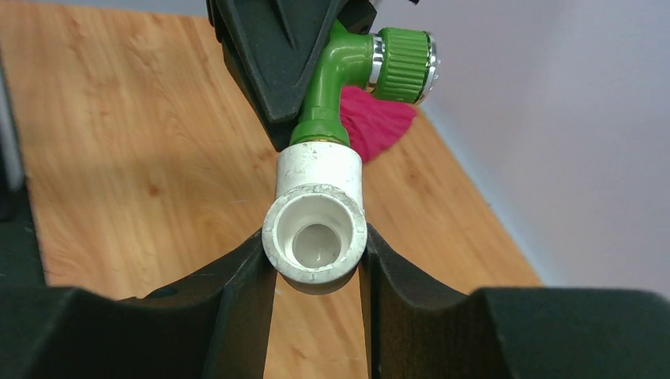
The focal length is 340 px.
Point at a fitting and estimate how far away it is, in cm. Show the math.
Location: (314, 227)
Edge pixels: (301, 291), (335, 144)
Span in pixels = √((335 − 301)² + (291 − 144)²) = 151 px
True span ≈ 5.9 cm
Distance from the camera = focal length × true span / span in pixels = 340 × 5.9 / 151 = 13.3 cm
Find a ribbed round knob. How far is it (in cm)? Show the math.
Location: (405, 75)
Edge pixels: (402, 101), (410, 30)
Span in pixels = √((410 − 402)² + (101 − 30)²) = 71 px
True span ≈ 3.6 cm
Distance from the camera = focal length × true span / span in pixels = 340 × 3.6 / 71 = 17.2 cm
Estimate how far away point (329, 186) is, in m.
0.122
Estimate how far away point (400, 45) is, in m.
0.170
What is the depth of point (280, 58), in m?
0.149
